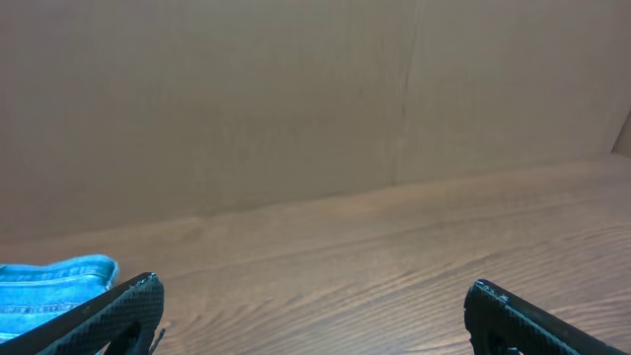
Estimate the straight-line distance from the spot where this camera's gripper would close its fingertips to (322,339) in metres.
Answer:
0.36

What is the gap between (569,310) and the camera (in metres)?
0.44

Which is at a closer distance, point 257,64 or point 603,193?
point 257,64

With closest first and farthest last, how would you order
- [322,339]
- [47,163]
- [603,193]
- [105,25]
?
[322,339] < [105,25] < [47,163] < [603,193]

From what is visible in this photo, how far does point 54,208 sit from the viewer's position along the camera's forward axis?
0.57m

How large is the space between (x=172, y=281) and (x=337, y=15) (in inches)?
19.98

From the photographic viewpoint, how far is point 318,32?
1.761 ft

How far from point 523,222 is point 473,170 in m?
0.20

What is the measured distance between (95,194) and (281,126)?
359mm

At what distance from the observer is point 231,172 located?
62.0cm

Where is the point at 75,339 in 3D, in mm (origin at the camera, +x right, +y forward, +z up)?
(-47, 62, -32)

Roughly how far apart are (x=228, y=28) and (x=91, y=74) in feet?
0.72

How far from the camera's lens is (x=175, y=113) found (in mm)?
540

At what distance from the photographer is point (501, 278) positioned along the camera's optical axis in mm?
494

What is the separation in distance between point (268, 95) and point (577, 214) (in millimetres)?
652

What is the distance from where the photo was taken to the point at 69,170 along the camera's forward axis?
54.2 cm

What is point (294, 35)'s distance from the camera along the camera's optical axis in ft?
1.74

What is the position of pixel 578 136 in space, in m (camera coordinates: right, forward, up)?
(0.676, 0.818, 0.108)

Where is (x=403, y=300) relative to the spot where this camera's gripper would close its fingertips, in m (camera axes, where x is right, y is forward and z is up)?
(0.127, 0.368, -0.143)

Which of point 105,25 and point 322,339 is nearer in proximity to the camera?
point 322,339

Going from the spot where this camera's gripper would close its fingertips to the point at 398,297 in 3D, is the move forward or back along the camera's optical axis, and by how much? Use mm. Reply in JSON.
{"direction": "forward", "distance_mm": 371}

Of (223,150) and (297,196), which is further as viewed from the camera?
(297,196)

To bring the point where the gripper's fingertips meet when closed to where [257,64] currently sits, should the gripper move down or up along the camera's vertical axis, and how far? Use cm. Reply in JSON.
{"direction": "up", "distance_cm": 22.5}

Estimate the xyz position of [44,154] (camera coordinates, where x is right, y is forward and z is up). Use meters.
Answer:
(-0.446, 0.520, 0.040)

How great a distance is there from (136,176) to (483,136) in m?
0.74

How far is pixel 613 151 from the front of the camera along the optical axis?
88.3 centimetres

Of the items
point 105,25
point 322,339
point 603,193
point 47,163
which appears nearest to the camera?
point 322,339
